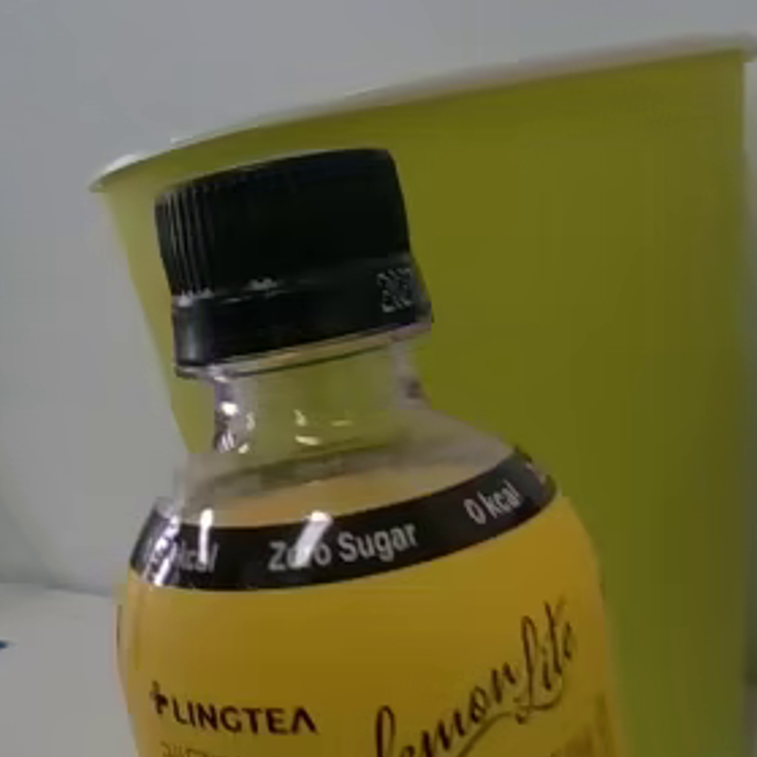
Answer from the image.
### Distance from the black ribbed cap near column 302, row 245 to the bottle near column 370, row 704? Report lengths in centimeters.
About 5.0 centimeters.

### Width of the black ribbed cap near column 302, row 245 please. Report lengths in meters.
About 0.028 meters.

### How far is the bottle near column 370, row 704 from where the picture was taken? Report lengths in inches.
About 4.4 inches.

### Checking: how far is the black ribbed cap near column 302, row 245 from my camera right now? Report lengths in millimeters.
About 117 millimeters.

